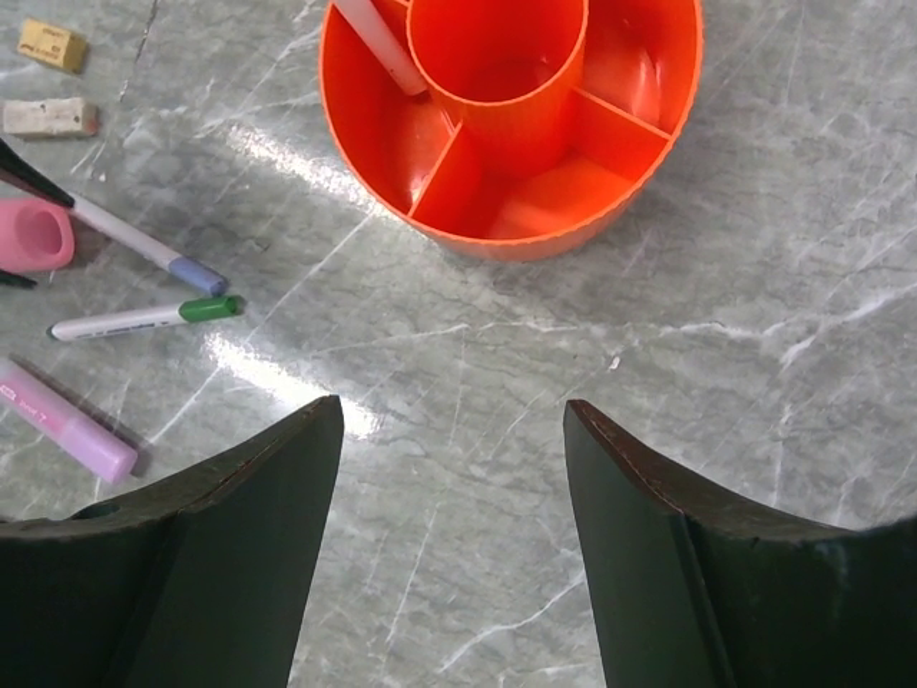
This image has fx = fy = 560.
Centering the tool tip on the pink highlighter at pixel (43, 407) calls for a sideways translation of 25.4 cm to the left.
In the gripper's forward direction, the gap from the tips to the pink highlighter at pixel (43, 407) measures 10.2 cm.
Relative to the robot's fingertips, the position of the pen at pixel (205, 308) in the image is higher.
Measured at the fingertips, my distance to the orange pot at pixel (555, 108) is 12.7 cm.
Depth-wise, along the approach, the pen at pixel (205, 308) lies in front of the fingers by 14.1 cm.
